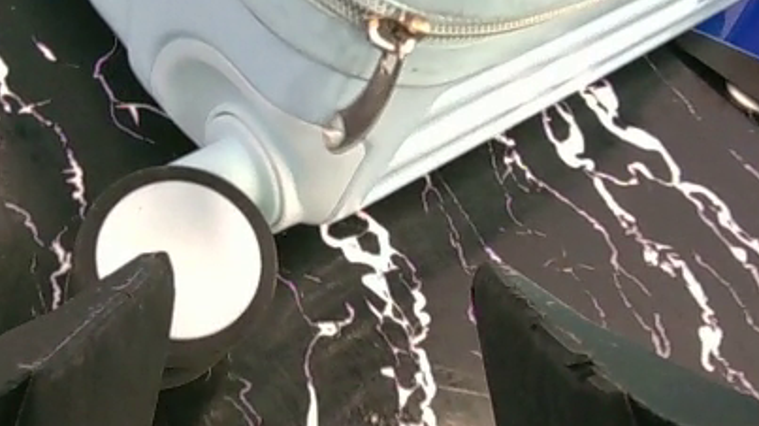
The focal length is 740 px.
[request] If the black-tyred caster wheel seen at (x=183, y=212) were dragged vertically to the bottom of the photo, would the bottom-right quarter contain it?
[reply] No.
[request] Suppose the zip seen at (x=396, y=29) gets towed away from the black-tyred caster wheel. Which side of the zip seen at (x=396, y=29) is at the front, left or right?
[reply] Right.
[request] Turn the image a quarter turn anticlockwise: which of the zip seen at (x=396, y=29) or the black-tyred caster wheel is then nearer the right-hand edge?
[reply] The black-tyred caster wheel.
